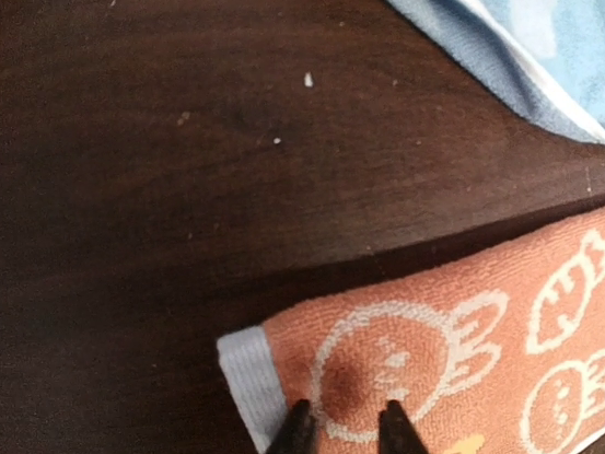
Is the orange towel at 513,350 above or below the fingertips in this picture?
In the picture, the orange towel at 513,350 is above the fingertips.
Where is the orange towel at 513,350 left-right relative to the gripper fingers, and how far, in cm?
Something like 6.0 cm right.
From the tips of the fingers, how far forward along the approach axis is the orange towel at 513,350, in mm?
27 mm from the fingertips.
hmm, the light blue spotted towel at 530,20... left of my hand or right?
My answer: right.
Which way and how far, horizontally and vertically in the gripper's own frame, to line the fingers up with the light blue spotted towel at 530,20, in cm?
Move 7.1 cm right and 11.2 cm up.
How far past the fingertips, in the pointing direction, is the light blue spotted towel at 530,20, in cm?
Roughly 7.7 cm.
